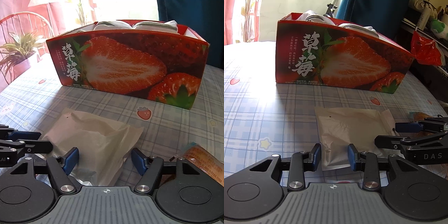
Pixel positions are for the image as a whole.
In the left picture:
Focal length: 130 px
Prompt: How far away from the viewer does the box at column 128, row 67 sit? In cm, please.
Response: Estimated at 20.7 centimetres.

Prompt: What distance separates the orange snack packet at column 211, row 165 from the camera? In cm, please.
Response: That's 9.6 centimetres.

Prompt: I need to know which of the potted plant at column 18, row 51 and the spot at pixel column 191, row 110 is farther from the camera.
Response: It would be the potted plant at column 18, row 51.

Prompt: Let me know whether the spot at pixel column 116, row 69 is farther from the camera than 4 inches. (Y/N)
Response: Y

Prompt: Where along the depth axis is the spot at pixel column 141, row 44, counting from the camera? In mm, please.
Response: Close to 169 millimetres.

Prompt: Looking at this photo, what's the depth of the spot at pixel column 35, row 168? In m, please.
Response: Close to 0.071 metres.

